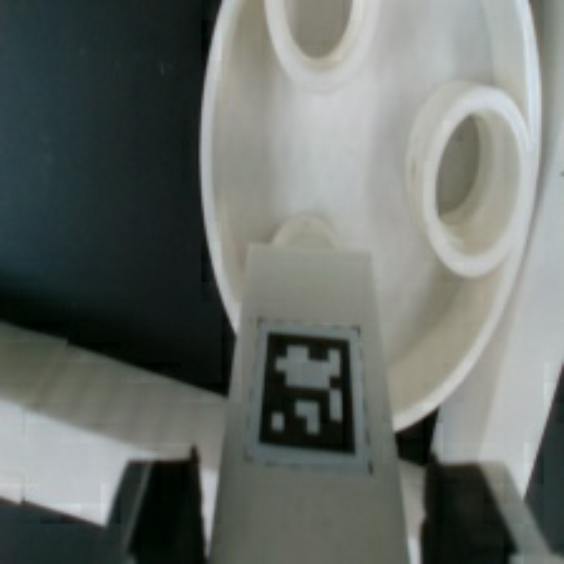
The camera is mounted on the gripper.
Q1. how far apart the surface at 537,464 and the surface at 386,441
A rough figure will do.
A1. 5 inches.

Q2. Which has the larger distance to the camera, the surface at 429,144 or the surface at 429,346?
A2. The surface at 429,346.

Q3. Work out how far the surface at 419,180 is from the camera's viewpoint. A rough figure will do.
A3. 5 inches.

